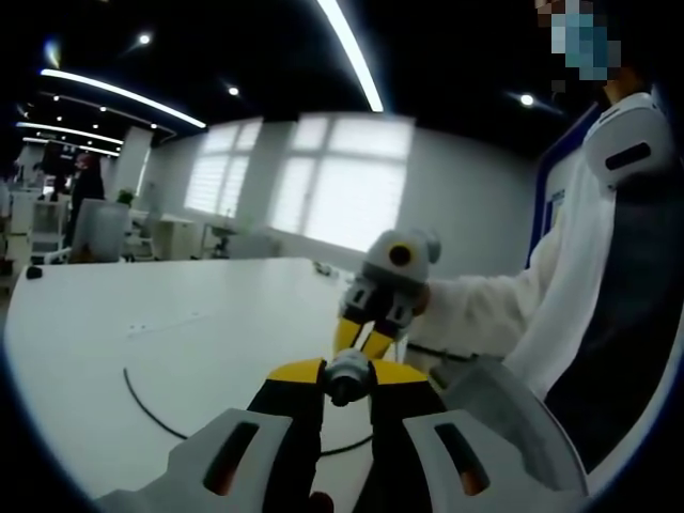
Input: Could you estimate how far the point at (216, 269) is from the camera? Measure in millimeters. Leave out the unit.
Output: 1060
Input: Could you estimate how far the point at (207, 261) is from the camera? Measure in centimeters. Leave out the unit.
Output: 116
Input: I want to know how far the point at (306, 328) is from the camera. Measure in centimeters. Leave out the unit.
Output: 72
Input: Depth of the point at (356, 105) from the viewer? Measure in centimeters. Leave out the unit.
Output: 243
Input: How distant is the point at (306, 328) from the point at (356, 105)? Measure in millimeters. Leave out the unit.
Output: 2801
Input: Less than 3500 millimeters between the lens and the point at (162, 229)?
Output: Yes.
